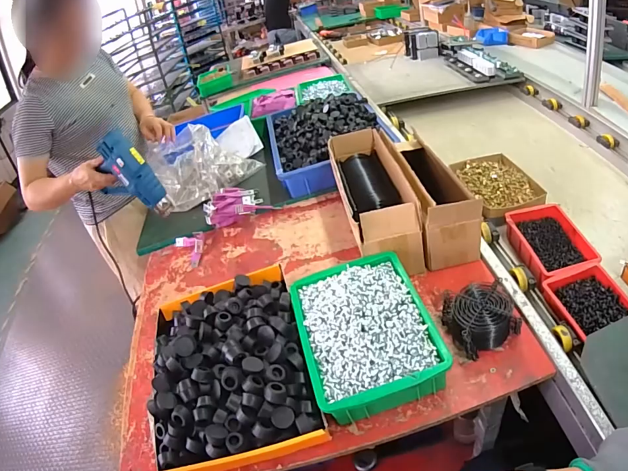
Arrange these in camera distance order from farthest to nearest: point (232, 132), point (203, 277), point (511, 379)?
1. point (232, 132)
2. point (203, 277)
3. point (511, 379)

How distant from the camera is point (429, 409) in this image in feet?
1.610

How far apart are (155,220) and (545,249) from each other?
3.121ft

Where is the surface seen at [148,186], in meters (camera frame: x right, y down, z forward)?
(-0.346, -0.101, 0.787)

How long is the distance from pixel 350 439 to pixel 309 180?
0.583m

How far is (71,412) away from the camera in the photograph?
146.7cm

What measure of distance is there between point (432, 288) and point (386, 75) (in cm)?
111.8

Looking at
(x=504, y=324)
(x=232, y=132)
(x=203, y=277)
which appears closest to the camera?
(x=504, y=324)

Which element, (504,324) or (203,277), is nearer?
(504,324)

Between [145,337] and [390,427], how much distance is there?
1.652 feet

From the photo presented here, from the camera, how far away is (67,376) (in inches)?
64.28

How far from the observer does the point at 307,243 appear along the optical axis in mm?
822

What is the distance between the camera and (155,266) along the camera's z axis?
911mm

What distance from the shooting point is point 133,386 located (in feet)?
2.128

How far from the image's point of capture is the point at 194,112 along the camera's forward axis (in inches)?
109.94

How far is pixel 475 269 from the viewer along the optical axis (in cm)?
65.8

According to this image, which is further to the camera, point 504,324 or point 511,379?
point 504,324

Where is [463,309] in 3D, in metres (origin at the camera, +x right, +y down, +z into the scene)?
(0.215, 0.107, 0.548)

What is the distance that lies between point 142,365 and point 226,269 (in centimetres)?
26.2

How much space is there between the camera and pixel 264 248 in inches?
33.14

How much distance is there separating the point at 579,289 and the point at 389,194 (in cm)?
40.5

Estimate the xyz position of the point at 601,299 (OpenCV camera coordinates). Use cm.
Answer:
(47.9, 10.7, 54.8)

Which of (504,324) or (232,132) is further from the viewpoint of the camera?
(232,132)
